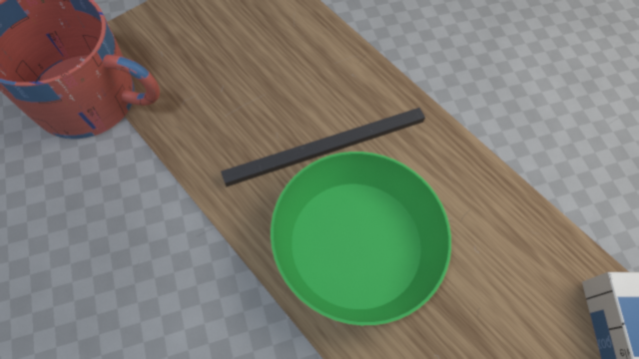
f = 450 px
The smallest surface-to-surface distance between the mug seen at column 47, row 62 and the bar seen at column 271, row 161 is 0.077 m.
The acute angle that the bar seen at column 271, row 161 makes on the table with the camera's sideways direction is 22°.
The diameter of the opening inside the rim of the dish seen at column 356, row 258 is 0.125 m.
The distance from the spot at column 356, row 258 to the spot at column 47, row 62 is 0.315 m.
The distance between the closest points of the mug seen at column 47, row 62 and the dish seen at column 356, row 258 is 0.127 m.
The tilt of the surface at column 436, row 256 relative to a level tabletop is 66°.
